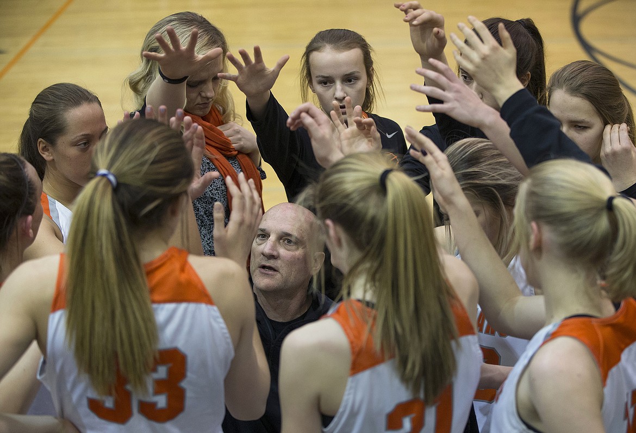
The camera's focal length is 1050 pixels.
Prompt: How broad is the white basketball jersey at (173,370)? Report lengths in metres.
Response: 0.38 m

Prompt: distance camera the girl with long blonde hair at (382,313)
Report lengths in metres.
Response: 1.80 m

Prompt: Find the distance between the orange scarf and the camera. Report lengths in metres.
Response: 3.13 m

